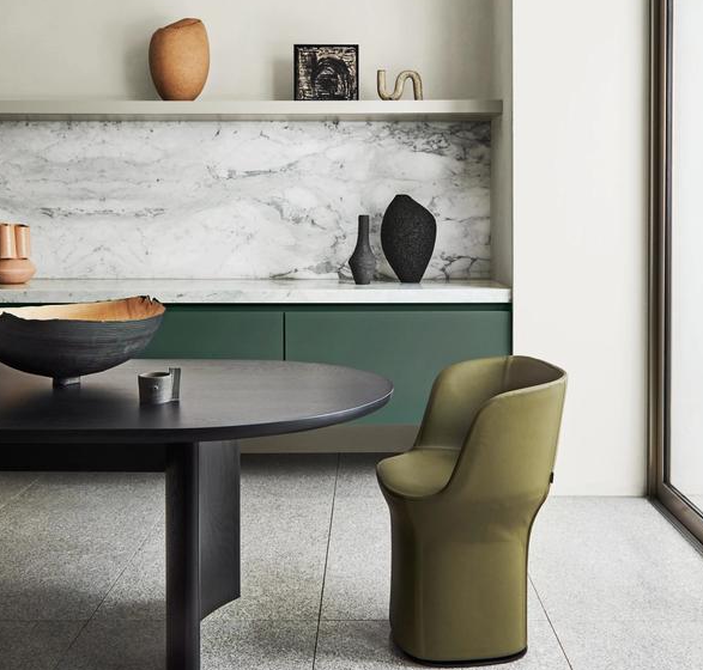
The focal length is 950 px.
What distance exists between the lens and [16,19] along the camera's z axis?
4.44m

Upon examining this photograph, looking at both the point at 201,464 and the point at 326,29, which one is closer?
the point at 201,464

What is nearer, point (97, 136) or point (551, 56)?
point (551, 56)

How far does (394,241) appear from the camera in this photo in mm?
4299

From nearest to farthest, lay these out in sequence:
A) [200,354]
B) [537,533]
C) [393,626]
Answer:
[393,626], [537,533], [200,354]

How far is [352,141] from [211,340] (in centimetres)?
124

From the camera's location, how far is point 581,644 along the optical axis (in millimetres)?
2395

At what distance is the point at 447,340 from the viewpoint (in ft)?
12.8

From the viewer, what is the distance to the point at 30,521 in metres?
3.41

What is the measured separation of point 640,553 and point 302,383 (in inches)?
57.9

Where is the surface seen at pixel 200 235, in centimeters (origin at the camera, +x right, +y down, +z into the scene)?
(-72, -48, 451)

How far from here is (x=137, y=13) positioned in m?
4.43

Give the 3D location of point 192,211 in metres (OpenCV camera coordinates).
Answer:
(-0.76, -0.59, 4.51)

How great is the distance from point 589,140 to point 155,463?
239 cm

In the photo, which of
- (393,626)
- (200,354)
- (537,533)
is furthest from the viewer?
(200,354)

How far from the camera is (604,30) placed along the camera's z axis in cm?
374

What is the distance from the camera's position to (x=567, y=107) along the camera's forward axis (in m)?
3.77

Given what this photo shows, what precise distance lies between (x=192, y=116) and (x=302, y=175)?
1.90ft

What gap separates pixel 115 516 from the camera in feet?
11.4

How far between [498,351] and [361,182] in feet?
3.74

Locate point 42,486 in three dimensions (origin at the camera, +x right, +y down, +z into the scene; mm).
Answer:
(-1282, 628, 3913)

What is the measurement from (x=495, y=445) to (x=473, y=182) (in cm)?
259
